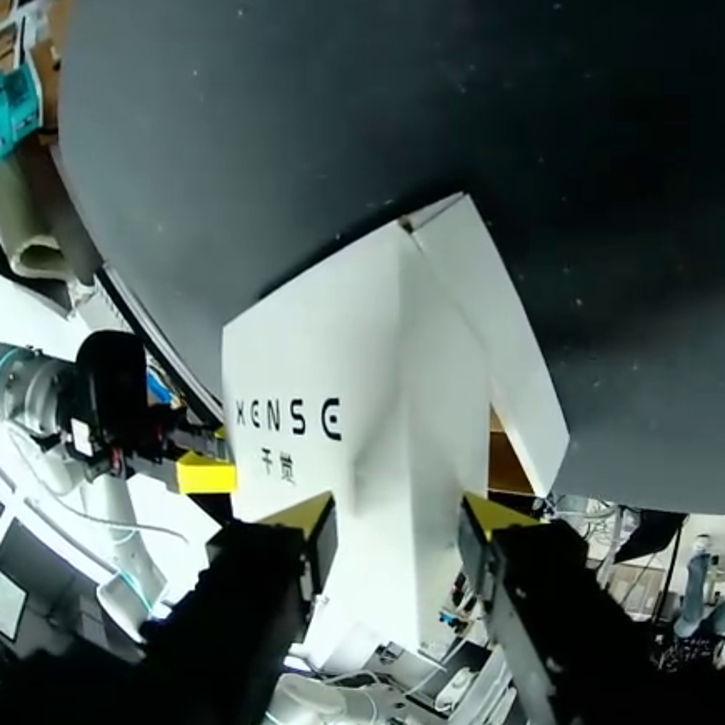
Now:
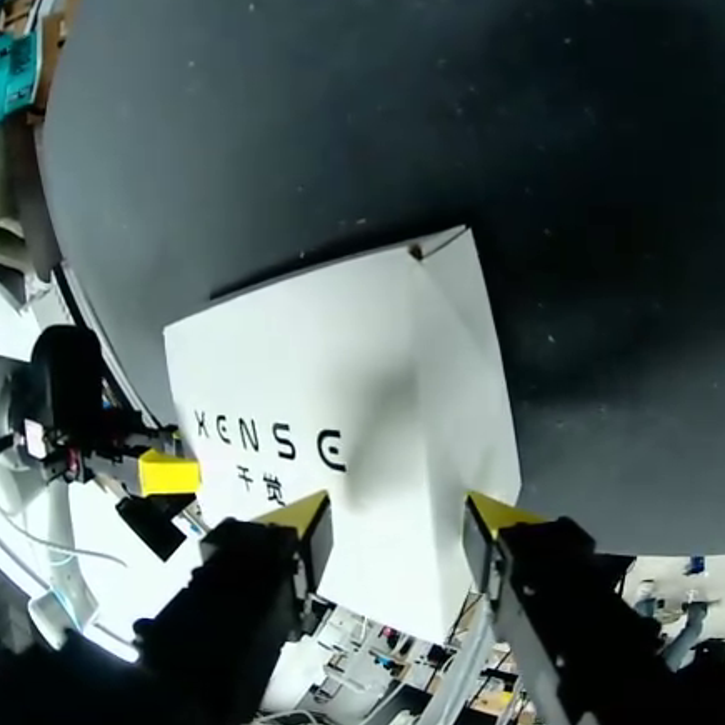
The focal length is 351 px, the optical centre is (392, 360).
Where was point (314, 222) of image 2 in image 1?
[336, 205]
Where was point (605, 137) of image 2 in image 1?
[604, 94]
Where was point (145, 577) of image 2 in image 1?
hidden
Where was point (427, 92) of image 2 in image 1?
[419, 70]
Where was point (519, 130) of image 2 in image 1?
[515, 97]
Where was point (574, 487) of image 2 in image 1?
[613, 445]
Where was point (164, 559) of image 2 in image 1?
hidden
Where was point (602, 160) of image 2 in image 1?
[604, 118]
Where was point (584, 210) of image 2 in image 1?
[592, 171]
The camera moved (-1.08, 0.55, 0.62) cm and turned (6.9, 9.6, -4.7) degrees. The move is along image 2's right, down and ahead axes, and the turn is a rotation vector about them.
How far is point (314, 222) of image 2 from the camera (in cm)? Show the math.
Same point in image 1: (336, 205)
Lens distortion: too large to triangulate
Estimated depth ≈ 14.7 cm
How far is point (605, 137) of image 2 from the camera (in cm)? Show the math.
Same point in image 1: (604, 94)
Lens distortion: too large to triangulate
Estimated depth ≈ 7.5 cm
